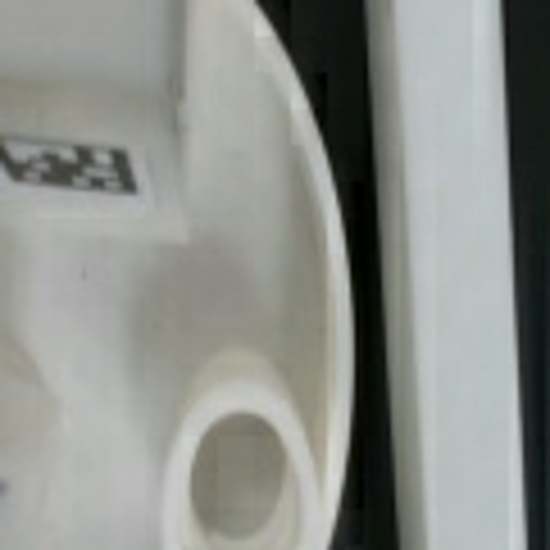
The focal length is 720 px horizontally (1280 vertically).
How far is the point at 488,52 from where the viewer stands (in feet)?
0.47

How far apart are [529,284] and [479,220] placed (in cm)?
3.9

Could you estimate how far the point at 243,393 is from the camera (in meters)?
0.15

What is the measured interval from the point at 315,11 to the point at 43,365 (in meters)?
0.08

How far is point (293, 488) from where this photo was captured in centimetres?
15.5

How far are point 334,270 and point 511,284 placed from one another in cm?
3.6

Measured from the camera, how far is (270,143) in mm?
161

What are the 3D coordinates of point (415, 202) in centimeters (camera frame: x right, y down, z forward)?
(2.8, -0.8, 14.4)

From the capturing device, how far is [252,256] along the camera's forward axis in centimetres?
16.4

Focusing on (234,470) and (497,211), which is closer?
(497,211)

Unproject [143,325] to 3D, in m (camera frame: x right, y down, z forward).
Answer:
(-0.031, 0.007, 0.165)

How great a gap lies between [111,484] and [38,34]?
0.10 metres

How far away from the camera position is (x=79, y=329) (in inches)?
6.46

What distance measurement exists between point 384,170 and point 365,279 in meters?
0.02

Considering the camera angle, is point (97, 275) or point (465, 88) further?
point (97, 275)

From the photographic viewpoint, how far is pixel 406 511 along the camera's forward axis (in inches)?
6.59

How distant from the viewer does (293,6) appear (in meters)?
0.17

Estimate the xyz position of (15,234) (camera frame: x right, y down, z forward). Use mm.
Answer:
(-59, -5, 162)

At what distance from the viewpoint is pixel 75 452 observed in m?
0.17

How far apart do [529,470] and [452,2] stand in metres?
0.07

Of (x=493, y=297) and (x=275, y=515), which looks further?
(x=275, y=515)
